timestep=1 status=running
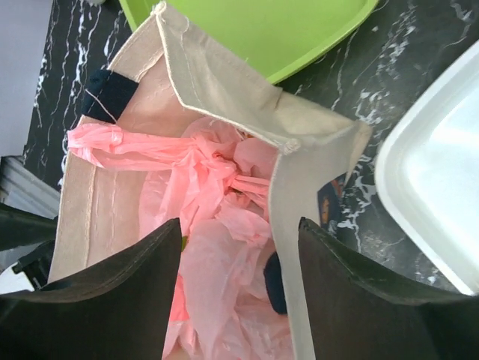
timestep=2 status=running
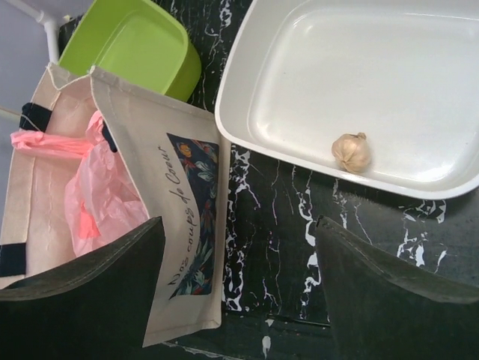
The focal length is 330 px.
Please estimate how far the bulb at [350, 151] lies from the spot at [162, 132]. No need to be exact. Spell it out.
twenty-four centimetres
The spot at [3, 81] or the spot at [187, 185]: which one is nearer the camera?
the spot at [187, 185]
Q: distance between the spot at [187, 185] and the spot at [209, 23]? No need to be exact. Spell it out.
thirty-nine centimetres
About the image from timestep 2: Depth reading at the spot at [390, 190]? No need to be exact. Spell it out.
thirty-four centimetres
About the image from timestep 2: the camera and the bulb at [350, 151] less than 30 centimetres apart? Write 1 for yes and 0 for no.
0
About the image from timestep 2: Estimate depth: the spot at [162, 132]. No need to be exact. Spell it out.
forty-two centimetres
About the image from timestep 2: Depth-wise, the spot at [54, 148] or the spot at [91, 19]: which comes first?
the spot at [54, 148]
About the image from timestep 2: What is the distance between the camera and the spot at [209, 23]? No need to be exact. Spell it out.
sixty-three centimetres
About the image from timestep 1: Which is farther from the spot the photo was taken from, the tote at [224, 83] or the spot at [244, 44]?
the spot at [244, 44]
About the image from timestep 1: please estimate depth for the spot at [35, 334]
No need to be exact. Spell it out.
five centimetres
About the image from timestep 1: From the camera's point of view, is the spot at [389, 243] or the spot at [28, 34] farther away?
the spot at [28, 34]
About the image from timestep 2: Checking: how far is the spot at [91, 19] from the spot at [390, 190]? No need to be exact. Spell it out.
sixty-nine centimetres
